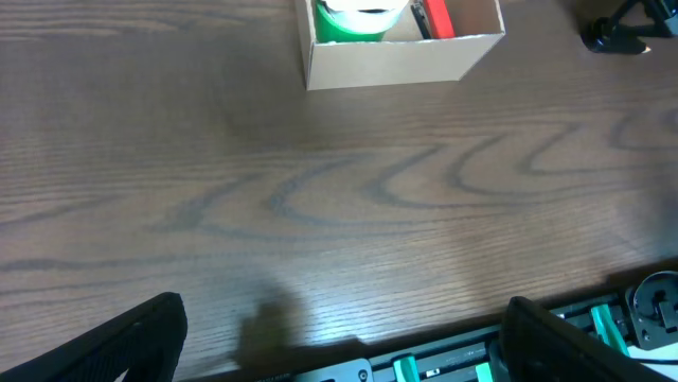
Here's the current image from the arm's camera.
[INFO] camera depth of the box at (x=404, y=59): 350 millimetres
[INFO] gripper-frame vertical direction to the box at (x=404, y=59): Up
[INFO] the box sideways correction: Right 63 millimetres
